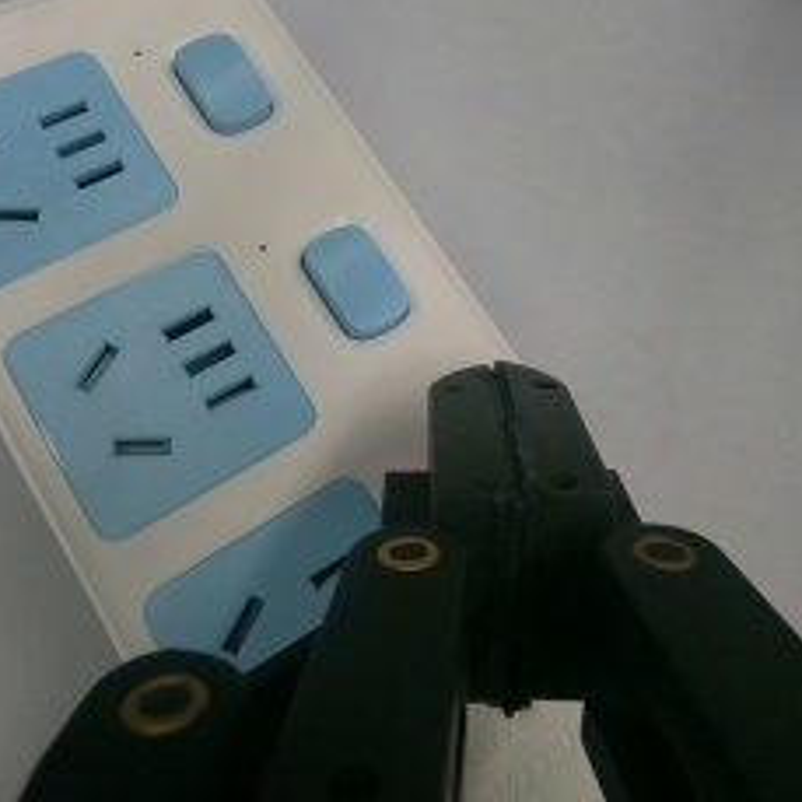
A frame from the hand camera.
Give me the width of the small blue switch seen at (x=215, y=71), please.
around 1.1 centimeters
